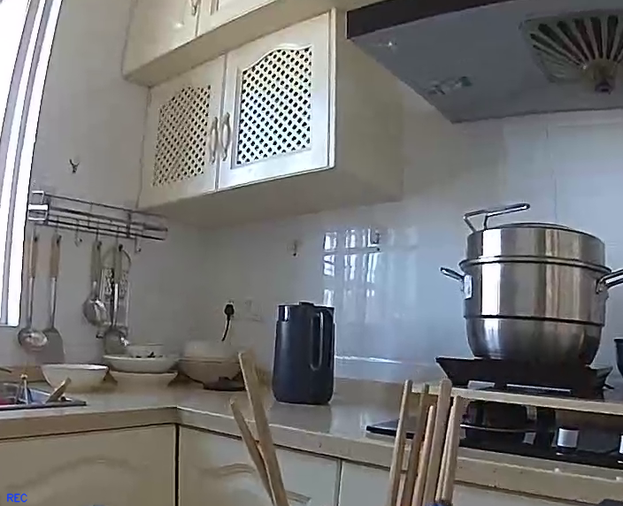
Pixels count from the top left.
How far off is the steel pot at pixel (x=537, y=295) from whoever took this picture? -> 0.86 m.
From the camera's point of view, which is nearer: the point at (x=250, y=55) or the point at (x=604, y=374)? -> The point at (x=604, y=374).
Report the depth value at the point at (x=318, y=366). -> 1.20 m.
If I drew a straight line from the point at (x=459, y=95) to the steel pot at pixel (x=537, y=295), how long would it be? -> 0.58 m.
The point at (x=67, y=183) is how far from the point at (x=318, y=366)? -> 0.92 m.
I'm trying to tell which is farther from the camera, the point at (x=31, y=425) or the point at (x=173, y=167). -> The point at (x=173, y=167).
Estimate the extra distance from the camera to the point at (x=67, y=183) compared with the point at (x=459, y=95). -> 0.26 m.
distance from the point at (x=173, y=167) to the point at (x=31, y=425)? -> 0.97 m.
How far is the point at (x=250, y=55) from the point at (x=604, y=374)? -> 1.19 m.
